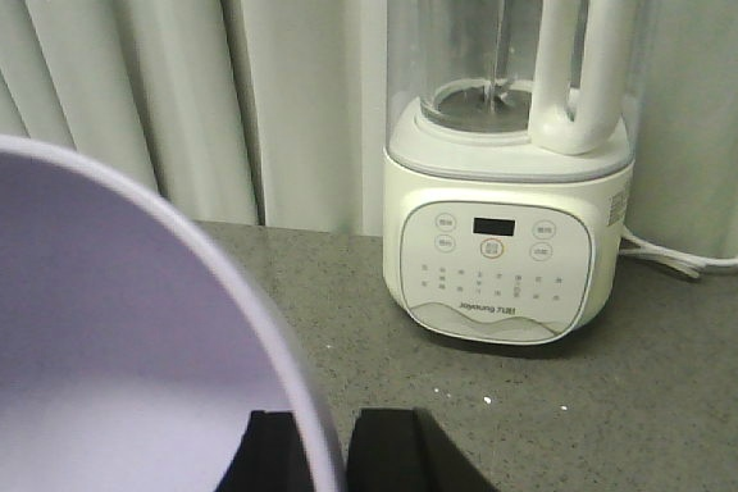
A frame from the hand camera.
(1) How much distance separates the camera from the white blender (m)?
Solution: It's 0.508 m away.
